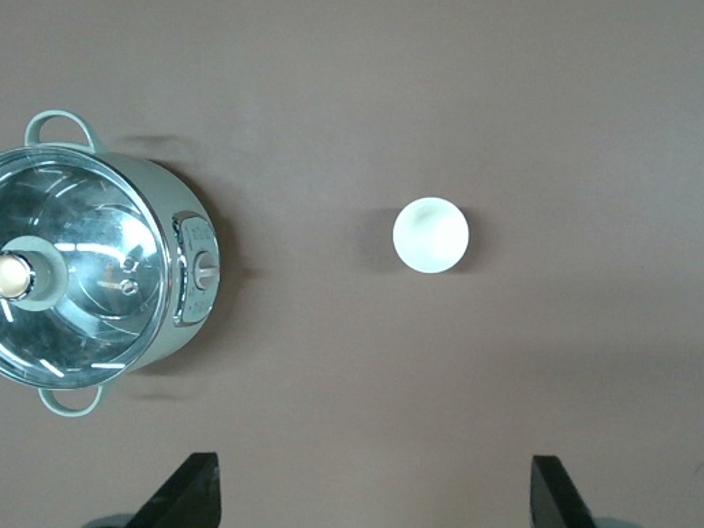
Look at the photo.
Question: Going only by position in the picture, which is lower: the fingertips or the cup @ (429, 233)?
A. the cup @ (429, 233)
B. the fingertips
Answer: B

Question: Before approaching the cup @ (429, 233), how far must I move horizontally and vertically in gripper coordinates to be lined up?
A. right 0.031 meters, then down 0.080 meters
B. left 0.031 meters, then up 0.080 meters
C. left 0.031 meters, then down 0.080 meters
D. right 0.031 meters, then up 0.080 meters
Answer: D

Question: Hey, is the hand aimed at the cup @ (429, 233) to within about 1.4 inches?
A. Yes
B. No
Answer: B

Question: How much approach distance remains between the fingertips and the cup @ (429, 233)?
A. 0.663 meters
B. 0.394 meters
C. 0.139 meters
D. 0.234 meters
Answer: B

